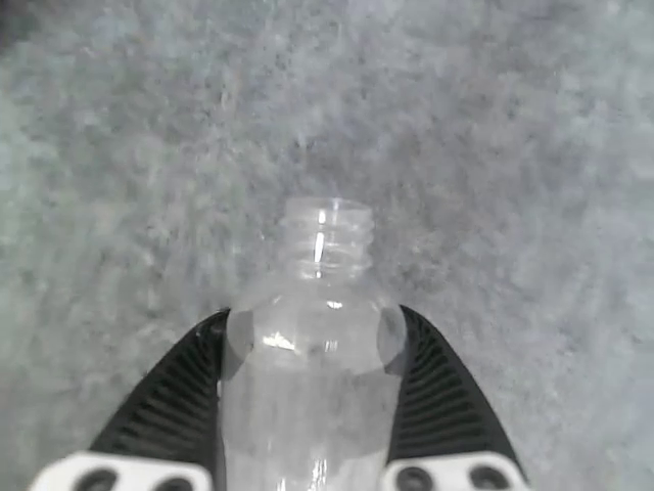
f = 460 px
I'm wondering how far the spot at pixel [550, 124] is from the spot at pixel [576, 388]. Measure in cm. 10.8cm.
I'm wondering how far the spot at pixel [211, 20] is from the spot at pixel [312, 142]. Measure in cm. 4.5cm.
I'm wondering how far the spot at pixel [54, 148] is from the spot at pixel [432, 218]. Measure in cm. 12.0cm.
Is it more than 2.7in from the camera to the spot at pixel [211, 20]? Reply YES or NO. YES.
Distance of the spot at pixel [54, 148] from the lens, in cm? 13.3cm.
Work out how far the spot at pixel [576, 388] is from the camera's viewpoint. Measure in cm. 19.1cm.
